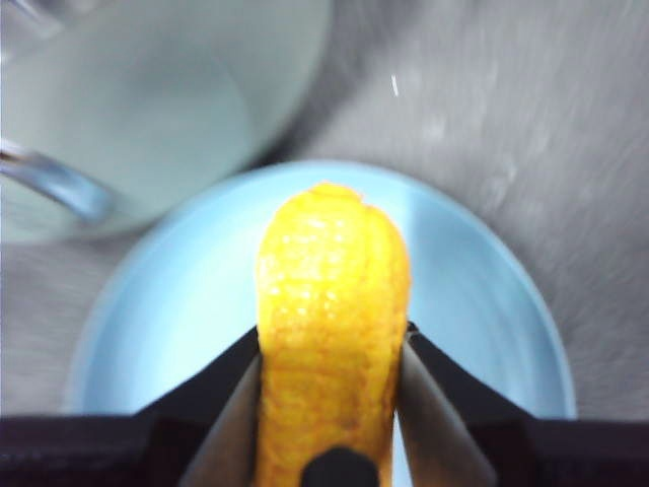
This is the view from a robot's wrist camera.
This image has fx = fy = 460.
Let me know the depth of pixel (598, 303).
7.6 in.
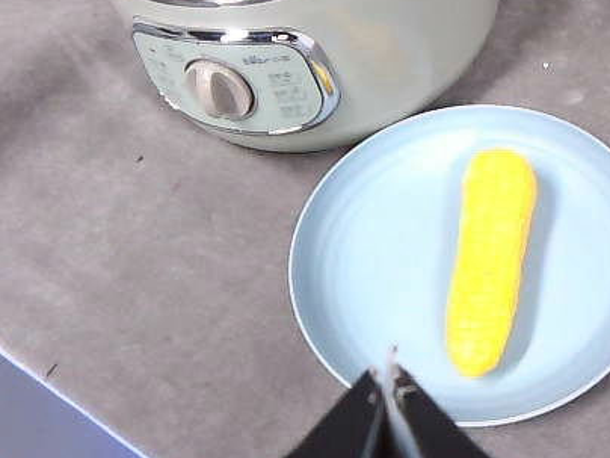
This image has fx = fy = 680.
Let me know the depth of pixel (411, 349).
14.1 in.
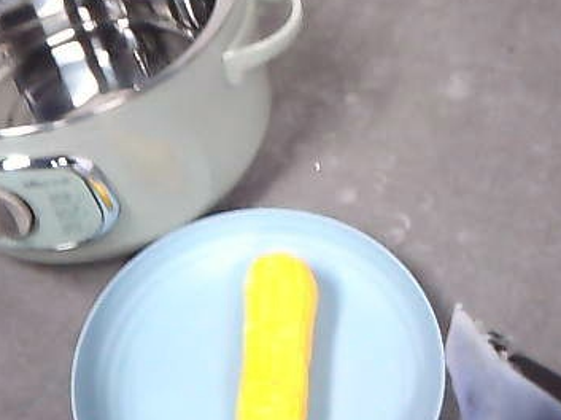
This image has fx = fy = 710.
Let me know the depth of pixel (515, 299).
16.5 in.
